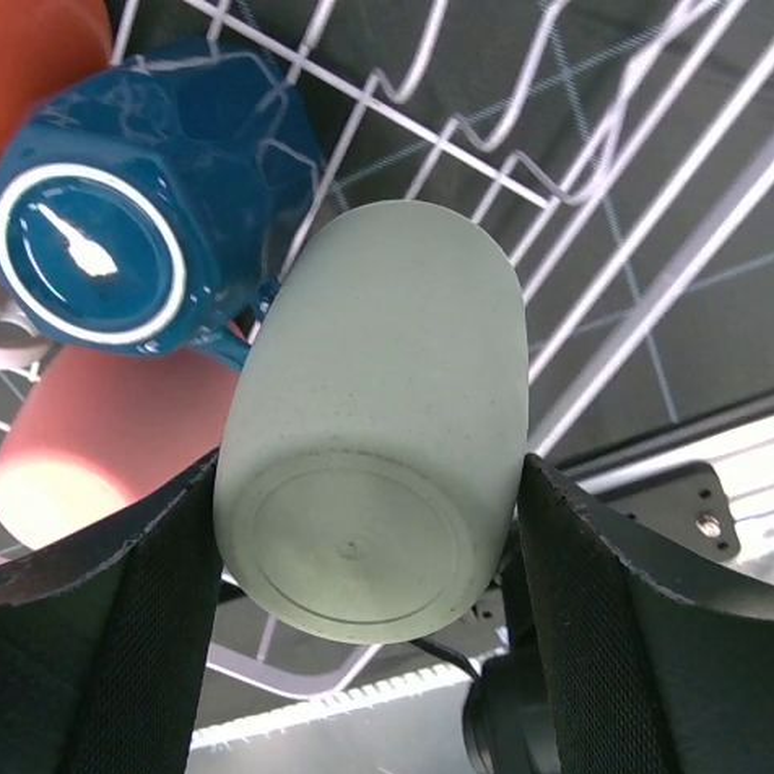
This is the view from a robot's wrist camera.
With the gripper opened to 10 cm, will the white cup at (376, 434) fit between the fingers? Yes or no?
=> Yes
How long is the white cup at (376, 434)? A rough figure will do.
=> Roughly 10 cm
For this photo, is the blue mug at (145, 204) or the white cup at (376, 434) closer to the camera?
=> The white cup
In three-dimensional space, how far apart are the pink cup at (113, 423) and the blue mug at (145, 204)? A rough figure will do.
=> Roughly 9 cm
